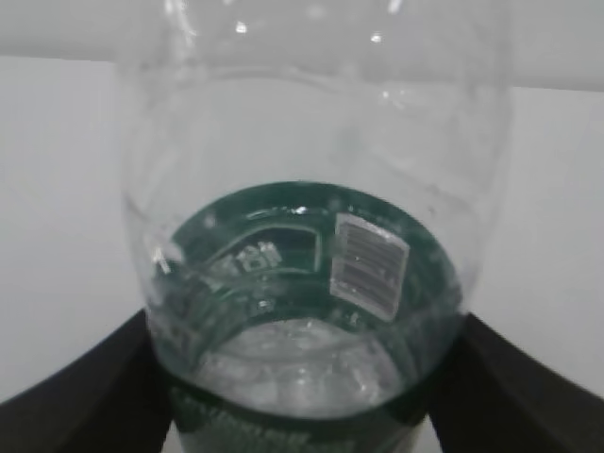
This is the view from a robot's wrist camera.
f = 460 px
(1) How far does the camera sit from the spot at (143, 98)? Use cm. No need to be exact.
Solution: 33cm
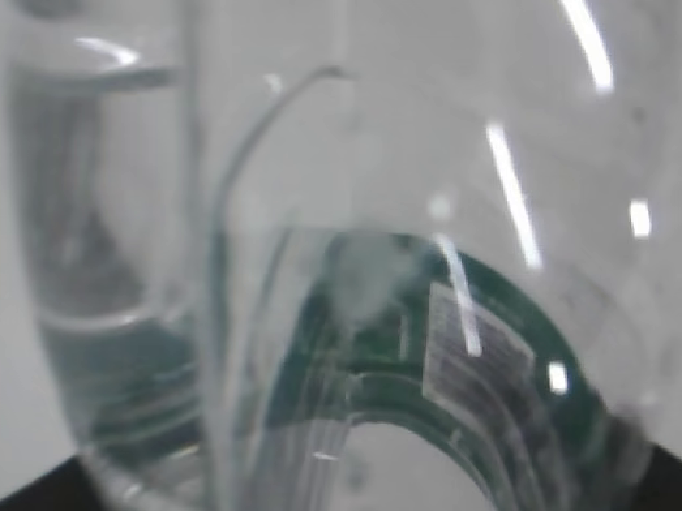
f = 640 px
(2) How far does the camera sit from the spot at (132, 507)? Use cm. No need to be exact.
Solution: 7cm
